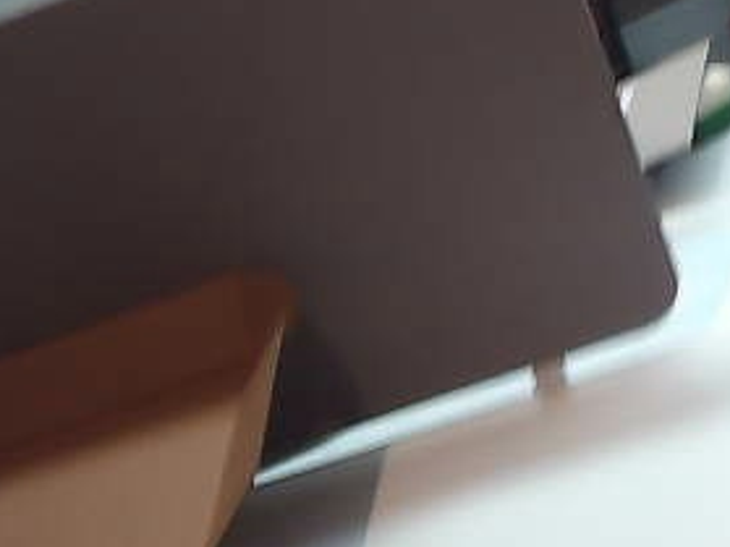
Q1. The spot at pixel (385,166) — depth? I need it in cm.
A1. 73.7

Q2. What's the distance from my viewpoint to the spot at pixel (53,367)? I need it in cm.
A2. 79.1

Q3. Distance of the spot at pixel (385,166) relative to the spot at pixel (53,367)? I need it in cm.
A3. 24.7

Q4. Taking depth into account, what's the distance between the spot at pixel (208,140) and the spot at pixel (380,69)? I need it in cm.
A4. 11.7

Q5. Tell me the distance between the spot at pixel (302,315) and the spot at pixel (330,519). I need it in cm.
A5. 12.9

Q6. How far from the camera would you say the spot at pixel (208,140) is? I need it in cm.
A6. 74.5

